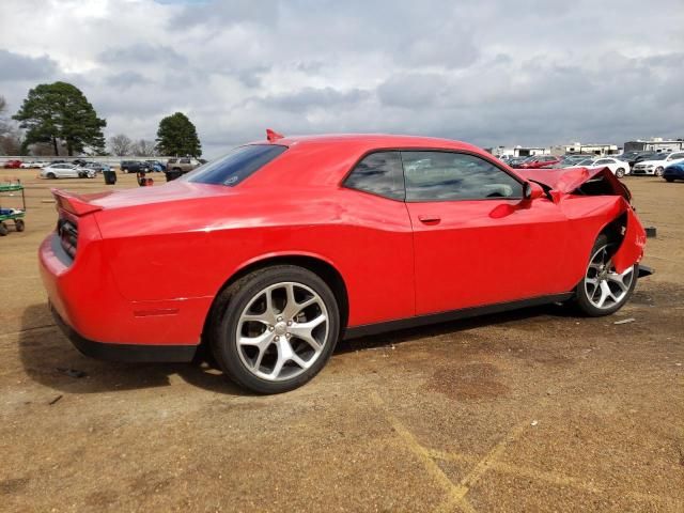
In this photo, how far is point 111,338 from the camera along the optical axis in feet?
9.07

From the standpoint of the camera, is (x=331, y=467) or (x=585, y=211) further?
(x=585, y=211)

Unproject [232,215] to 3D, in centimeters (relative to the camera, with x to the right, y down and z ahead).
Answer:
(-60, -23, 291)

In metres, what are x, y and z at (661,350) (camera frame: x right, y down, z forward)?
(2.33, 0.68, 3.85)

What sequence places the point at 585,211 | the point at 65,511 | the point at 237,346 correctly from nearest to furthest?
1. the point at 65,511
2. the point at 237,346
3. the point at 585,211

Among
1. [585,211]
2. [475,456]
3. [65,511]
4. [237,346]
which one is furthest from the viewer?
[585,211]

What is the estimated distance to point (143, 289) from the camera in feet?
9.00

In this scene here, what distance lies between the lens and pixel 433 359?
12.1 ft

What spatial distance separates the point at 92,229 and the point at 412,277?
75.3 inches

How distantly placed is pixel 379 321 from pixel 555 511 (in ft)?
5.19

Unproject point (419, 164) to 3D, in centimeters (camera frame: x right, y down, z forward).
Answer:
(53, -64, 363)

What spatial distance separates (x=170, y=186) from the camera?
359 centimetres

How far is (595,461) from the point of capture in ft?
8.05

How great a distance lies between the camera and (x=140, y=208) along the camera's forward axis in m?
2.80

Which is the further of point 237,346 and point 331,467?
point 237,346

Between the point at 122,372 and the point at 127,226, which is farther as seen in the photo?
the point at 122,372

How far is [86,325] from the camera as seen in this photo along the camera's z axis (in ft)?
8.98

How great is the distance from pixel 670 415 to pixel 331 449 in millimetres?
1865

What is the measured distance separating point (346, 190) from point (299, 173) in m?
0.31

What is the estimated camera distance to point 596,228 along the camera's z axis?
14.3ft

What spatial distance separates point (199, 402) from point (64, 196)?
1433mm

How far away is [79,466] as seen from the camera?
2406 mm

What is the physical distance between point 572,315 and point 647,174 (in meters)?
37.8
